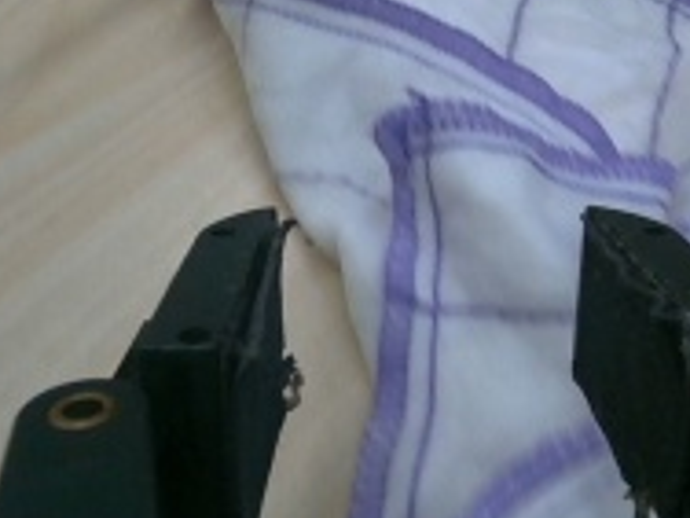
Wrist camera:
[request] Distance between the cloth at (548,141) and the surface at (291,64) please
(A) 4 cm
(B) 7 cm
[reply] (B) 7 cm
[request] Say how far the surface at (229,64) is from the surface at (324,23).
(A) 3 cm
(B) 9 cm
(C) 1 cm
(D) 5 cm
[reply] (A) 3 cm
[request] In three-dimensional space, how far apart are the surface at (229,90) and the surface at (376,453)?
(A) 10 cm
(B) 14 cm
[reply] (A) 10 cm
[request] Measure how much further back the surface at (229,90) is relative to the surface at (185,472).
(A) 25 cm
(B) 12 cm
(C) 3 cm
(D) 6 cm
[reply] (B) 12 cm
[request] Given the surface at (291,64) and the surface at (376,453), return the one farther from the camera.
(A) the surface at (376,453)
(B) the surface at (291,64)
[reply] (B) the surface at (291,64)
[request] What's the depth of the cloth at (548,141) in this frame?
(A) 20 cm
(B) 9 cm
(C) 4 cm
(D) 2 cm
[reply] (A) 20 cm
[request] What depth does the camera see the surface at (556,115) at?
(A) 37 cm
(B) 21 cm
(C) 65 cm
[reply] (B) 21 cm
[request] what depth is the surface at (324,23) at
(A) 41 cm
(B) 82 cm
(C) 10 cm
(D) 20 cm
[reply] (D) 20 cm
